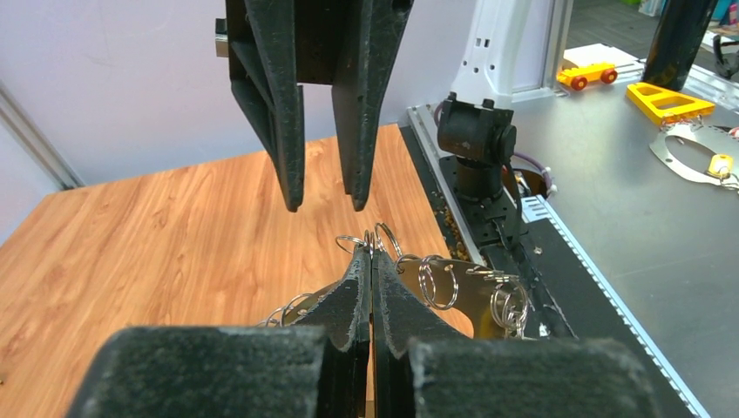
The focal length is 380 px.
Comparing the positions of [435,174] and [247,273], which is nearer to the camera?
[247,273]

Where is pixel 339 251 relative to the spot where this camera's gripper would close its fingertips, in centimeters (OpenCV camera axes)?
(-4.8, 3.5, 35.8)

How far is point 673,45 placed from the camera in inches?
25.61

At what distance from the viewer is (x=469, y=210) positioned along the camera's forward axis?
518 millimetres

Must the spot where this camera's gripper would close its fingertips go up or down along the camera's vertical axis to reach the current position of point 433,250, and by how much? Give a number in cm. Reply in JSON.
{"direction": "down", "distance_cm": 3.1}

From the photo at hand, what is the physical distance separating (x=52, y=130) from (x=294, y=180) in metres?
0.841

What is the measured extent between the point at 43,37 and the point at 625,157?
3.145 ft

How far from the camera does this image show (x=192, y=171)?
2.370ft

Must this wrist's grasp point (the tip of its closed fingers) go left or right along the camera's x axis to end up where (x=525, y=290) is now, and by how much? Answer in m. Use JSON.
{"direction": "right", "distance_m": 0.170}

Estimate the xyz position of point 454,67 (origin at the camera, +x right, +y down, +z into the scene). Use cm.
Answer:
(15.6, -29.0, 75.2)

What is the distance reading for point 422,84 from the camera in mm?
766

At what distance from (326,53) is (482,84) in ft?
0.957

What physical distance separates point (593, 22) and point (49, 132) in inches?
155.49

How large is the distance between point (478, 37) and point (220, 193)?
476 mm

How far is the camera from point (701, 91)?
26.50 inches

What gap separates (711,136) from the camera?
0.568 metres

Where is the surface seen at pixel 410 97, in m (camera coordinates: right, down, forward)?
(0.072, -0.239, 0.780)

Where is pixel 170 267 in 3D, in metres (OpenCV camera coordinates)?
(-0.291, 0.078, 0.529)

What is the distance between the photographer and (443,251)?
48.0 centimetres

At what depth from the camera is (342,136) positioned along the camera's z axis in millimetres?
176

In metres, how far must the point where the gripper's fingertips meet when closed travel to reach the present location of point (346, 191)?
0.036

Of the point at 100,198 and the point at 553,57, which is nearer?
the point at 100,198

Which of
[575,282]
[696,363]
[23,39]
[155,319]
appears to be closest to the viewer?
[696,363]

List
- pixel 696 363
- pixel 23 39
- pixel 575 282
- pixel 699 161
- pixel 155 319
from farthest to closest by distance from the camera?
pixel 23 39 > pixel 699 161 > pixel 155 319 > pixel 575 282 > pixel 696 363

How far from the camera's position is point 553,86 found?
30.19 inches

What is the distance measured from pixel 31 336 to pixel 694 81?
1131mm

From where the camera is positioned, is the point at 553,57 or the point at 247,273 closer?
the point at 247,273
